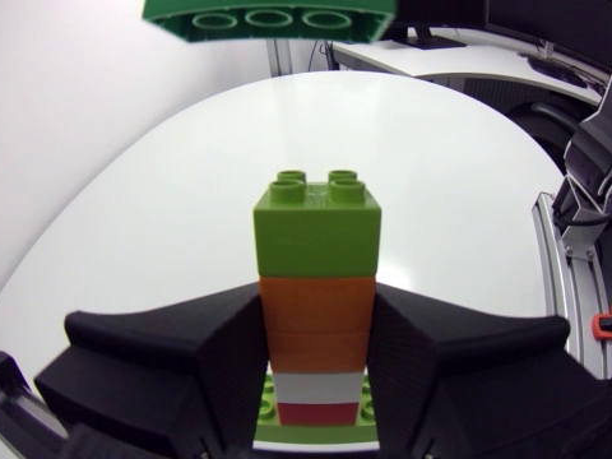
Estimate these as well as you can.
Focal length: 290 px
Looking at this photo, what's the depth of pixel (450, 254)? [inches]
Pixel (450, 254) has a depth from the camera of 12.5 in.
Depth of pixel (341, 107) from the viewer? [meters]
The estimated depth of pixel (341, 107) from the camera is 0.606 m.
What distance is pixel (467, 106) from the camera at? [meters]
The distance between the lens and pixel (467, 106) is 0.578 m.
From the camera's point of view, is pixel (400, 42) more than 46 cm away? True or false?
true
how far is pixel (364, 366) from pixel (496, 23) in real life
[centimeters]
distance from pixel (496, 23) to pixel (364, 366) is roughly 172.6 cm
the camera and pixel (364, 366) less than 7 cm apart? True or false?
false
